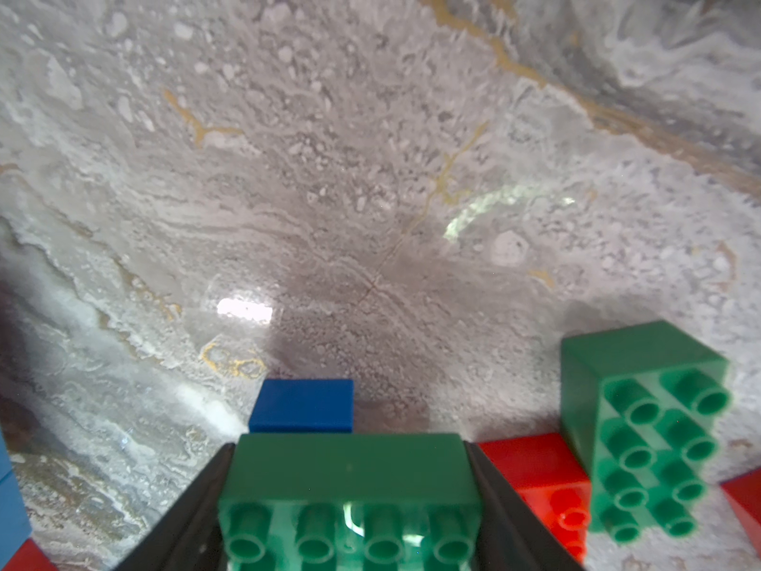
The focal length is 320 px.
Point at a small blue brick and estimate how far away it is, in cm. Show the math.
Pixel: (300, 405)
Edge pixels: (254, 406), (353, 406)
Span in pixels = 353 − 254 = 99 px
Physical span ≈ 3.1 cm
Depth = focal length × physical span / span in pixels = 320 × 3.1 / 99 = 10.0 cm
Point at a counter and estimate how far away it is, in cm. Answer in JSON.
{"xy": [334, 198], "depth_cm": 8.9}
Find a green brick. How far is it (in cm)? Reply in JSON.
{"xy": [347, 487], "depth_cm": 7.8}
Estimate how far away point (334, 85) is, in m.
0.079
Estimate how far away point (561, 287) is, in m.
0.097
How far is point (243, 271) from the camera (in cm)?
9.8
